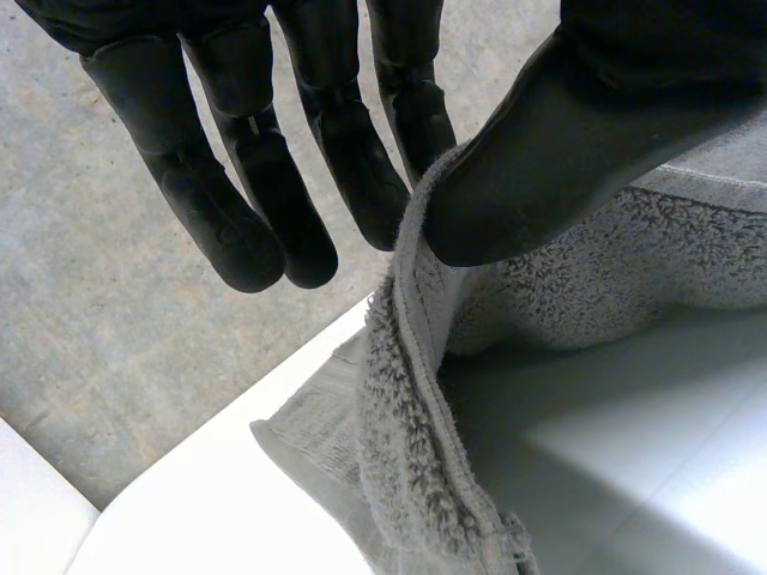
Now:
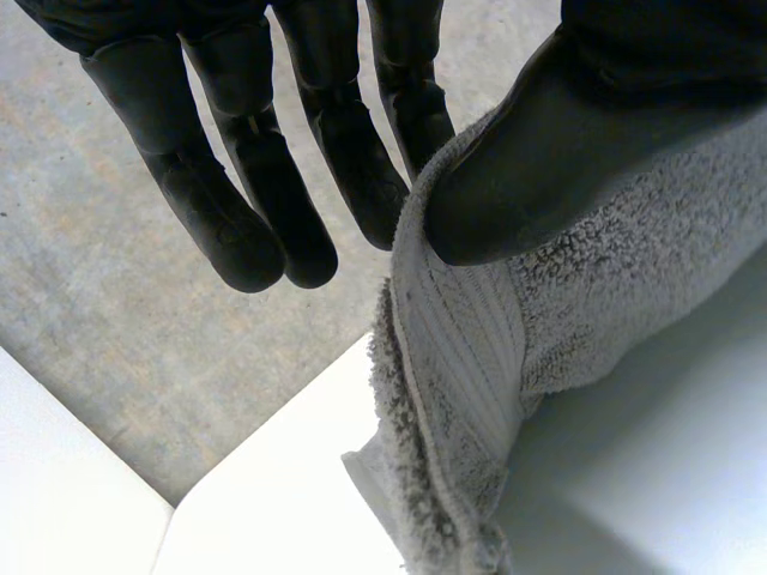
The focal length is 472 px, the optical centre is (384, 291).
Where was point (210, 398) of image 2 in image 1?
[152, 382]
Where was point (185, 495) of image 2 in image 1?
[115, 496]
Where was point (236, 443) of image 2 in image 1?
[181, 437]
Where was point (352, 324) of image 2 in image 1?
[326, 303]
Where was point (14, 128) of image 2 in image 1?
out of view
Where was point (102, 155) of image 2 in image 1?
[30, 81]
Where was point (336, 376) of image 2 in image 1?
[302, 362]
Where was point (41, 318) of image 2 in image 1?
out of view
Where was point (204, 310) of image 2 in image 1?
[149, 278]
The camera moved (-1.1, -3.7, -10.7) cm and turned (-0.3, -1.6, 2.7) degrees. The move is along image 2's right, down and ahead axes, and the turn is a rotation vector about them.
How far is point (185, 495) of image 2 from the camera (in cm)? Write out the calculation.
Same point in image 1: (115, 496)
Lens distortion: small
Without the rotation = (115, 496) rotated by (0.3, 1.6, -2.7) degrees = (142, 502)
Disparity in x = 142 - 185 = -43 px
Pixels from centre = 142 - 384 = -242 px
Depth = (focal length * move right - pixels from centre * move ahead) / disparity = (472 * (-1.1) - (-242) * (-10.7)) / (-43) = (-519.2 - 2589.4) / (-43) = -3108.6 / (-43) = 72.3 cm
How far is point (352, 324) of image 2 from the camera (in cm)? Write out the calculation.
Same point in image 1: (326, 303)
Lens distortion: small
Without the rotation = (326, 303) rotated by (0.3, 1.6, -2.7) degrees = (340, 303)
Disparity in y = 303 - 324 = -21 px
Pixels from centre = 303 - 291 = 12 px
Depth = (focal length * move down - pixels from centre * move ahead) / disparity = (472 * (-3.7) - 12 * (-10.7)) / (-21) = (-1746.4 - (-128.4)) / (-21) = -1618 / (-21) = 77.0 cm
